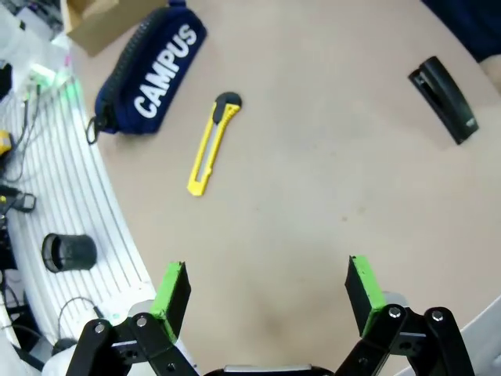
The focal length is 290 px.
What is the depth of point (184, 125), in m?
0.386
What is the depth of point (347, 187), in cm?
33.6
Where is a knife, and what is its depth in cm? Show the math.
Position in the image: (209, 146)
Endpoints: (189, 192), (233, 92)
Apparent size = sqrt((233 - 189)^2 + (192 - 92)^2) = 109 px
True size: about 14.6 cm
Depth = focal length * true size / apparent size = 290 * 14.6 / 109 = 38.8 cm
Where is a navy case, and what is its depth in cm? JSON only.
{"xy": [148, 74], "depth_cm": 35.8}
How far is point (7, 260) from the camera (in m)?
0.573
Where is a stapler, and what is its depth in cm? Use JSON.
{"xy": [443, 99], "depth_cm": 29.3}
